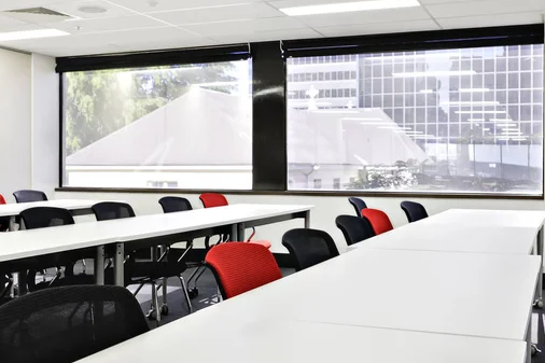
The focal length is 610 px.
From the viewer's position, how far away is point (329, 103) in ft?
24.4

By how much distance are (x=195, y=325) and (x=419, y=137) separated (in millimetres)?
5738

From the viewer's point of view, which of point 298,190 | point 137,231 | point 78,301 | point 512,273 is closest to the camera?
point 78,301

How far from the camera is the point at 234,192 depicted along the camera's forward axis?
24.8ft

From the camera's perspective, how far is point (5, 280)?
479 cm

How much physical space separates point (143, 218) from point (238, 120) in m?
3.12

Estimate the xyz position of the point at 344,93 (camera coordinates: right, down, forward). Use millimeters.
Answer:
(868, -1071, 7389)

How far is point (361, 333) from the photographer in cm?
168

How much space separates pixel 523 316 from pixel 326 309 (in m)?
0.60

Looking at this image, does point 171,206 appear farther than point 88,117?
No

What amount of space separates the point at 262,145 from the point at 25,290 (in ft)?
12.8

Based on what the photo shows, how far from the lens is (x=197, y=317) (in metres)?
1.85

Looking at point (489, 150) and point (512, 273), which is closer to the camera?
point (512, 273)

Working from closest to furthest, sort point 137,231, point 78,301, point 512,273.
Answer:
point 78,301, point 512,273, point 137,231

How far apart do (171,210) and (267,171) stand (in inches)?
72.1

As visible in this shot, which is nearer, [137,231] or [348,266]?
[348,266]

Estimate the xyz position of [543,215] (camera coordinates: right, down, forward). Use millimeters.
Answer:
(2316, 295, 5232)

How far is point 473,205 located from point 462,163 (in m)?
0.53

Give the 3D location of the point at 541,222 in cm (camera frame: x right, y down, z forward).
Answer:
(206, 31, 469)

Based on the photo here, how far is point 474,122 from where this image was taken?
22.5 feet

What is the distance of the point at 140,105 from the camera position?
8.33 metres

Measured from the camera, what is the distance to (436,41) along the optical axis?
6776 mm

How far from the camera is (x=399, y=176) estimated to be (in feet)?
23.4
